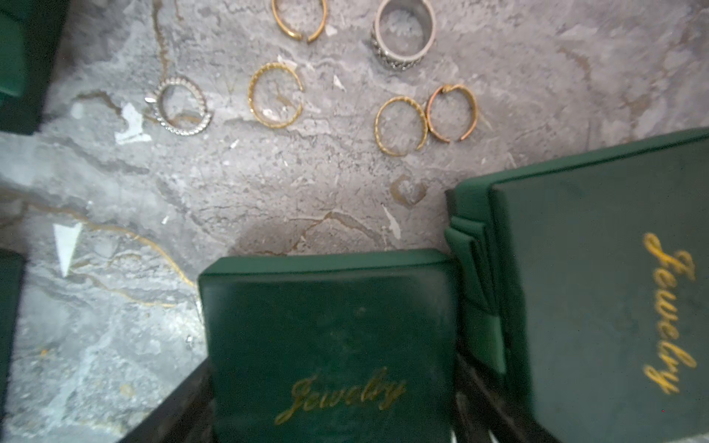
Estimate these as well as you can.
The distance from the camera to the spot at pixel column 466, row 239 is 72 mm.
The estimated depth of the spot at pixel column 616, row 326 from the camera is 70 mm.
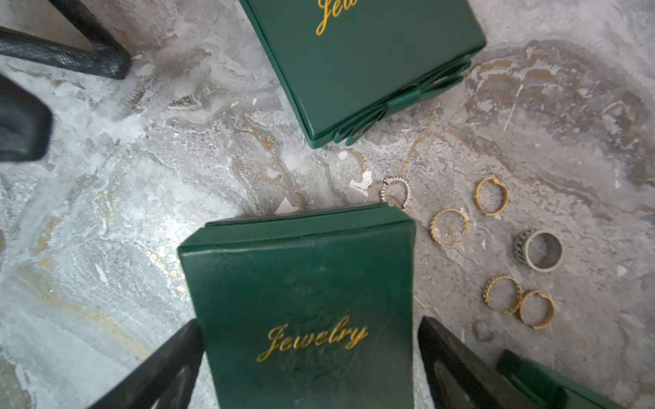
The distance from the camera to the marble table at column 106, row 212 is 134 mm.
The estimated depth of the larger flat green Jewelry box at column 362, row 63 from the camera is 97 mm.
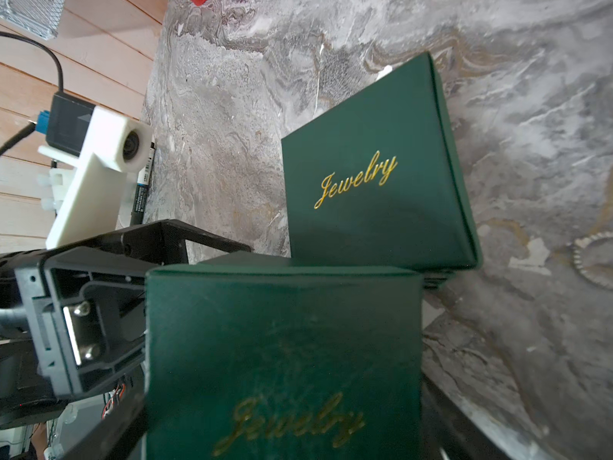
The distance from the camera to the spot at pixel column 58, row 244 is 131 mm.
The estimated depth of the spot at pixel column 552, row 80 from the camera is 114 mm.
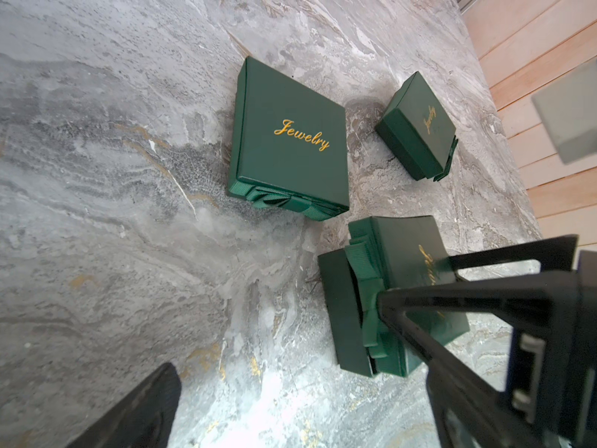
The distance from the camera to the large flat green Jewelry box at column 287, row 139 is 165 mm.
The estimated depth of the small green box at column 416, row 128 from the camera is 256 mm.
